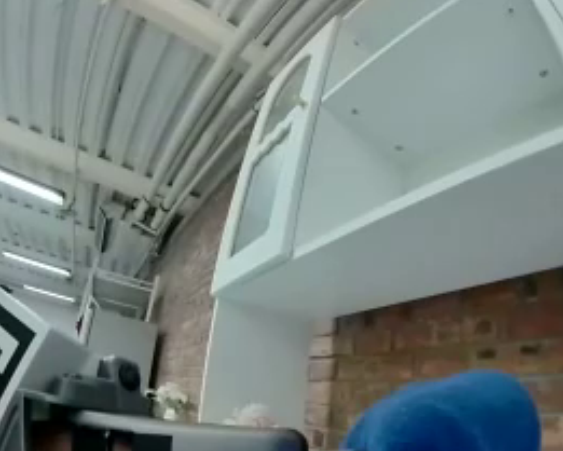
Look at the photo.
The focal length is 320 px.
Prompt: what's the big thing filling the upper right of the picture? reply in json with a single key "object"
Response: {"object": "white cabinet"}

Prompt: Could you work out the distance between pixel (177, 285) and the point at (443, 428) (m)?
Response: It's about 2.79 m.

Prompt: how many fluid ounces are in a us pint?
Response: 16 fluid ounces

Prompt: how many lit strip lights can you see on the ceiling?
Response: three

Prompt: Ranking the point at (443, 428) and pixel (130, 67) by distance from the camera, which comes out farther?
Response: Pixel (130, 67), I'd say.

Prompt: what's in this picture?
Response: a tilted view up at a white cabinet with open shelving against a brick wall, under a corrugated ceiling with pipes and strip lights, with something blue and rounded at the bottom.

